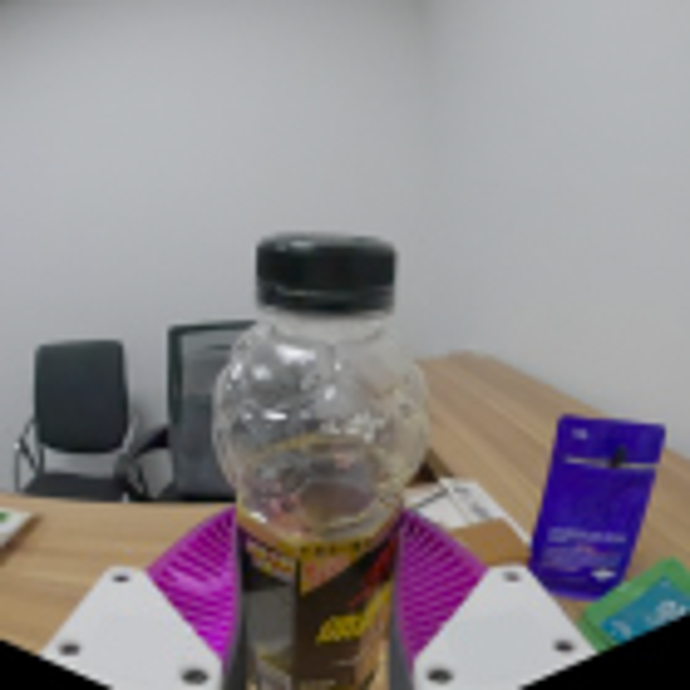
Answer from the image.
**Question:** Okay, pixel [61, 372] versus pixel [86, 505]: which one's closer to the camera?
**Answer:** It looks like pixel [86, 505] is nearer.

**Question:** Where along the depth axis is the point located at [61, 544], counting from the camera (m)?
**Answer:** About 0.42 m.

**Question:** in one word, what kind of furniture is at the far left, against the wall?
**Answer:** chair

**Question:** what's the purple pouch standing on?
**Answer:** the purple pouch is standing on a wooden surface.

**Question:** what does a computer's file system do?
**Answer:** it organizes how files are stored and found on a drive.

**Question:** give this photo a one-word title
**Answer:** gripped

